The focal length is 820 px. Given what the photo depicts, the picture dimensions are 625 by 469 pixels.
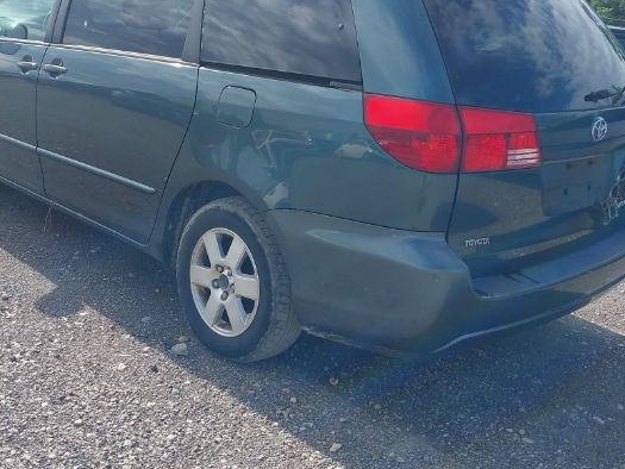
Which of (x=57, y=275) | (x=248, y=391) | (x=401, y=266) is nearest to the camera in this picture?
(x=401, y=266)

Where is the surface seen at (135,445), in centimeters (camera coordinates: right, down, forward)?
(-68, 81, 318)

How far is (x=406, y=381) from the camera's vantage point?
384 centimetres

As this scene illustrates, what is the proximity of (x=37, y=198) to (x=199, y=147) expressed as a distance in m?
1.73

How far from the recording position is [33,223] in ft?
18.3

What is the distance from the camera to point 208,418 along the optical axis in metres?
3.41

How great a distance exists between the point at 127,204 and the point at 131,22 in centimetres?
96

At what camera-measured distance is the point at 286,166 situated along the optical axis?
11.0 ft

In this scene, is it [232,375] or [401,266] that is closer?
[401,266]

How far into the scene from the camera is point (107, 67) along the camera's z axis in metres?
4.21

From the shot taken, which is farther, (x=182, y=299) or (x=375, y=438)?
(x=182, y=299)

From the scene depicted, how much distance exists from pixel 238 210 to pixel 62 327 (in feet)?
3.92

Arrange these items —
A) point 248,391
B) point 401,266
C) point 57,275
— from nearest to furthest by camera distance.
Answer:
1. point 401,266
2. point 248,391
3. point 57,275

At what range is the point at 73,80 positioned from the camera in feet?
14.5

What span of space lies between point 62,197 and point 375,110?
2330 mm

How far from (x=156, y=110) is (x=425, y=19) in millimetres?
1439

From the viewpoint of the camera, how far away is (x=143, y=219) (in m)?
4.17

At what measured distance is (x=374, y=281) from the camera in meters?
3.18

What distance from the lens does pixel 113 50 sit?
167 inches

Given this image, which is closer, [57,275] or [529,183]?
[529,183]

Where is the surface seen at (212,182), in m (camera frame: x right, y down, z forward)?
(-0.47, -0.24, 3.79)

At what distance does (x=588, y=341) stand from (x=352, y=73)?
7.08ft

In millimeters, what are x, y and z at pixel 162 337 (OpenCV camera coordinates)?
(-749, 512, 4103)
